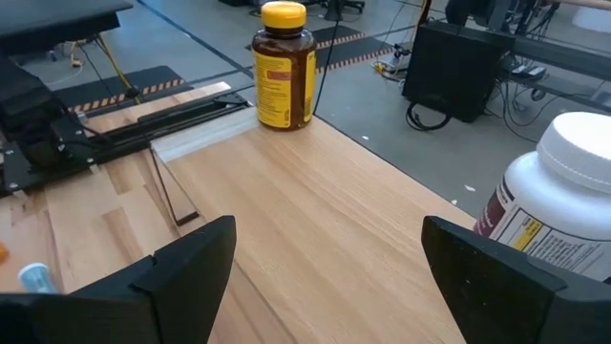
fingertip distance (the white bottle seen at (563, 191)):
14.3 cm
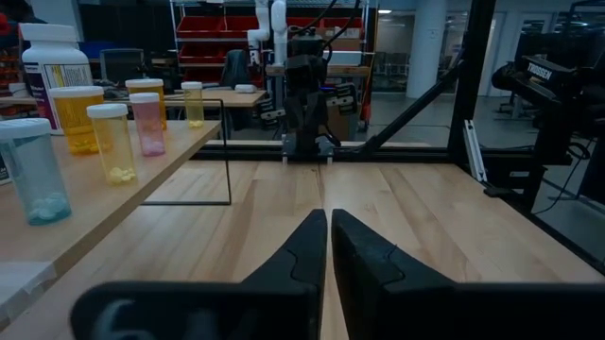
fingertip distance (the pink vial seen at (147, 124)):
26.7 cm
